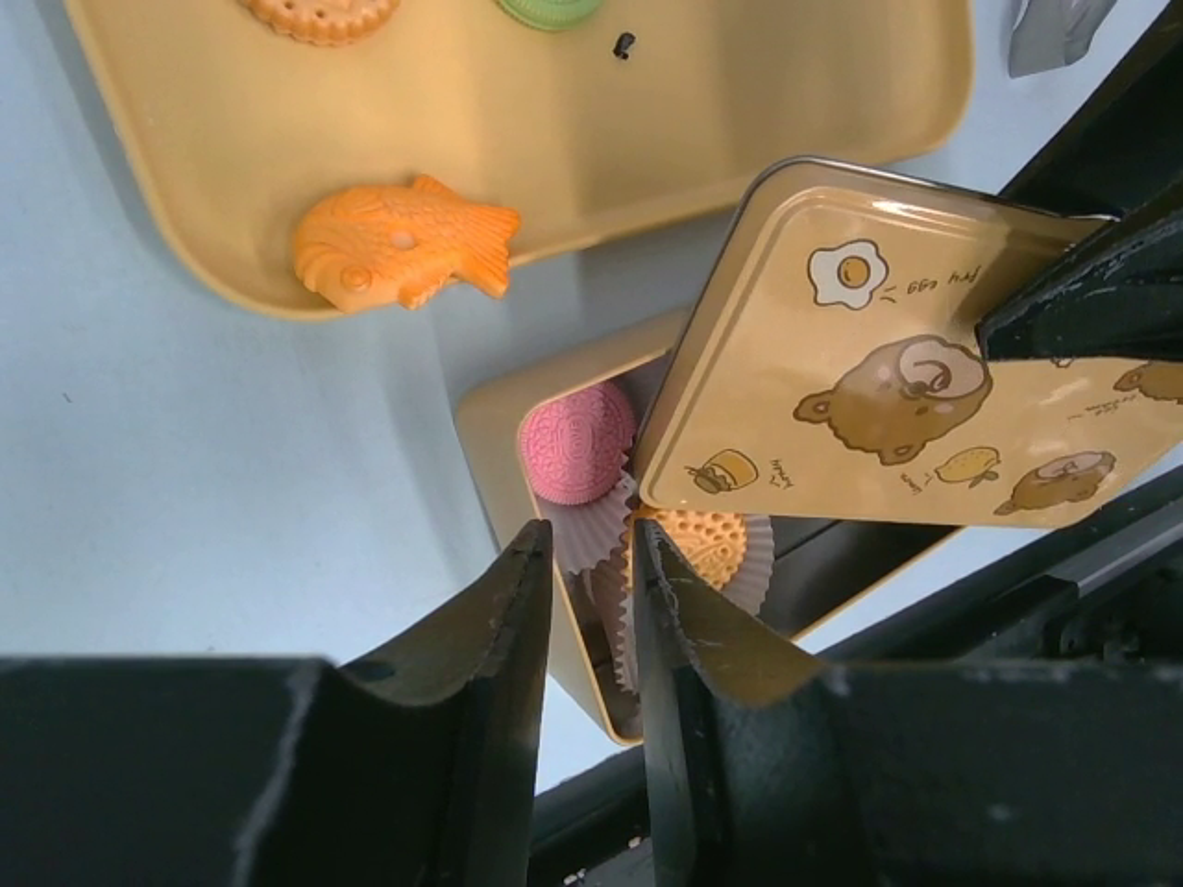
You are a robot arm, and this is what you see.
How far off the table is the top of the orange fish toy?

Roughly 2.8 cm.

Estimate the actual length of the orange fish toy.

Roughly 6.1 cm.

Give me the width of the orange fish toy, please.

Roughly 3.3 cm.

